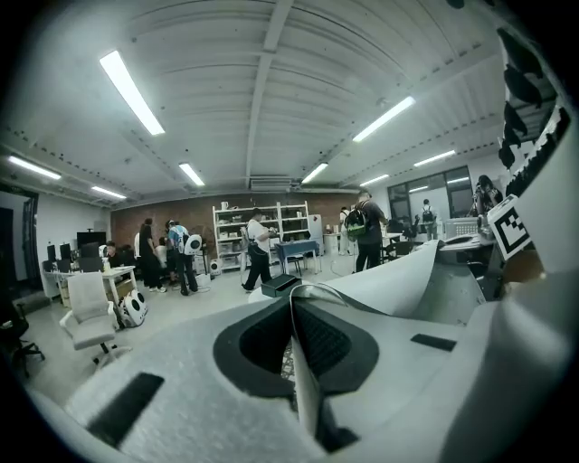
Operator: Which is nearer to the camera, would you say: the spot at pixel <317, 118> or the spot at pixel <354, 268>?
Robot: the spot at pixel <317, 118>
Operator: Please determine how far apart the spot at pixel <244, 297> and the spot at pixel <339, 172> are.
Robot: roughly 4.62 m
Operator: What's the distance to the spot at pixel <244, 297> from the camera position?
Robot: roughly 2.27 m
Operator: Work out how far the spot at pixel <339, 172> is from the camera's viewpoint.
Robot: roughly 4.38 m
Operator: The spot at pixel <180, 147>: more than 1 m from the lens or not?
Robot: yes
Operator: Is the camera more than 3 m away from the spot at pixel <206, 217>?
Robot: yes
